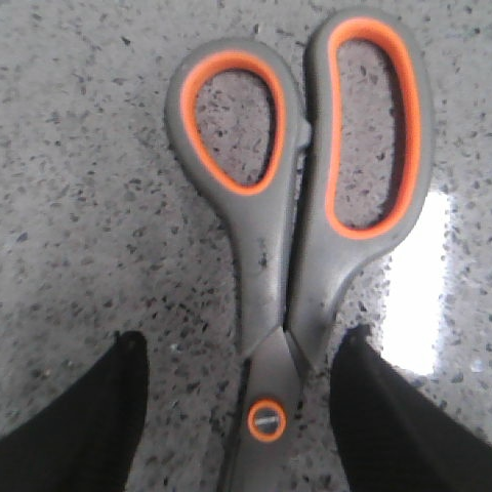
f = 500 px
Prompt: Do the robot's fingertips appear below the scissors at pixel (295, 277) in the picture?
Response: yes

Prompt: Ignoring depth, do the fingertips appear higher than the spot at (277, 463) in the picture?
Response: yes

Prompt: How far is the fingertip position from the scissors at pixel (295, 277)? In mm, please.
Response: 37

